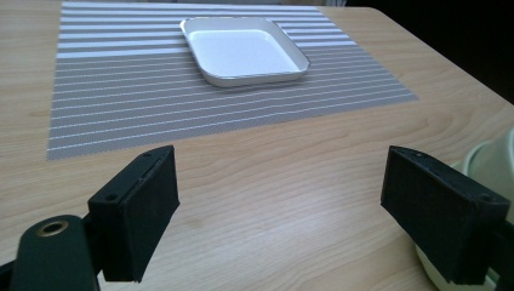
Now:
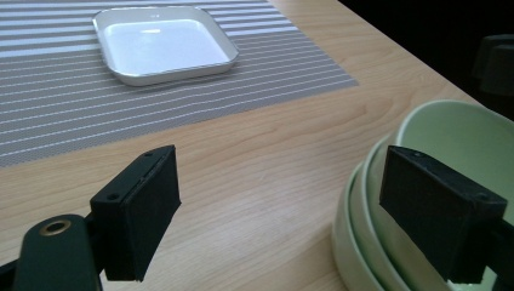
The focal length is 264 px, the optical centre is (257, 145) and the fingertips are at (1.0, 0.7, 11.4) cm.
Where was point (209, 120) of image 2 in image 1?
[287, 122]
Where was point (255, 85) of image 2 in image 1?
[324, 93]
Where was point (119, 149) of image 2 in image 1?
[214, 141]
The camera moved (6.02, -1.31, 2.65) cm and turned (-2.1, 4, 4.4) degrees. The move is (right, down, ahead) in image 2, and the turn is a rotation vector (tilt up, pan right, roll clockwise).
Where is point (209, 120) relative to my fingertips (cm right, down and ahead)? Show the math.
Match in image 1: (287, 122)
Lens distortion: small
Corrected for the turn = (287, 122) rotated by (2.1, -4, -4.4) degrees = (266, 111)
Shift in x = 266 - 209 = 57 px
Pixels from centre = 266 - 257 = 9 px
Depth = (focal length · move right - pixels from centre · move ahead) / shift = (264 · 6.02 - 9 · 2.65) / 57 = (1589.28 - 23.85) / 57 = 1565.43 / 57 = 27.5 cm
Right of the camera = (x - centre x) · depth / focal length = (209 - 257) · 27.5 / 264 = -5.0 cm
Down from the camera = (y - centre y) · depth / focal length = (120 - 145) · 27.5 / 264 = -2.6 cm
From the fingertips = (right, down, depth) - fingertips = (-5.0, -2.6, 27.5) - (1.0, 0.7, 11.4) = (-6.0, -3.3, 16.1) cm
Between the fingers? no
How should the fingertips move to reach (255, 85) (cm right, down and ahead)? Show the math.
Match in image 1: (324, 93)
Lens distortion: small
Corrected for the turn = (324, 93) rotated by (2.1, -4, -4.4) degrees = (301, 79)
Shift in x = 301 - 255 = 46 px
Pixels from centre = 301 - 257 = 44 px
Depth = (focal length · move right - pixels from centre · move ahead) / shift = (264 · 6.02 - 44 · 2.65) / 46 = (1589.28 - 116.6) / 46 = 1472.68 / 46 = 32.0 cm
Right of the camera = (x - centre x) · depth / focal length = (255 - 257) · 32.0 / 264 = -0.2 cm
Down from the camera = (y - centre y) · depth / focal length = (85 - 145) · 32.0 / 264 = -7.3 cm
From the fingertips = (right, down, depth) - fingertips = (-0.2, -7.3, 32.0) - (1.0, 0.7, 11.4) = (-1.2, -8.0, 20.6) cm
Between the fingers? no
